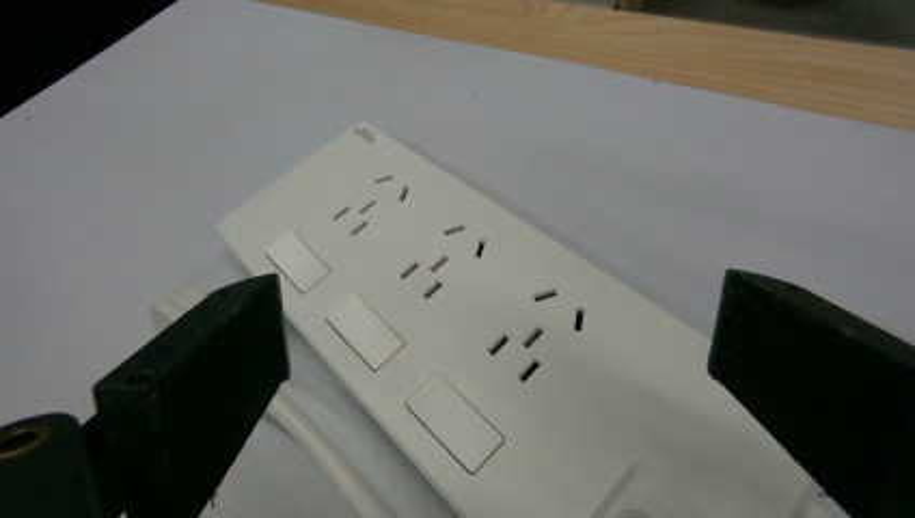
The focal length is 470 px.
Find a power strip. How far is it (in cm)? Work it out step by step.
Position in the image: (525, 374)
Edge pixels: (432, 480), (577, 257)
Size in pixels = √((577 − 432)² + (480 − 257)²) = 266 px
Actual size ≈ 8.4 cm
Depth = focal length × actual size ÷ size in pixels = 470 × 8.4 ÷ 266 = 14.8 cm
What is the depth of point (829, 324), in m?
0.069
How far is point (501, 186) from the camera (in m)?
0.220
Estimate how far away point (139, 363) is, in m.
0.063
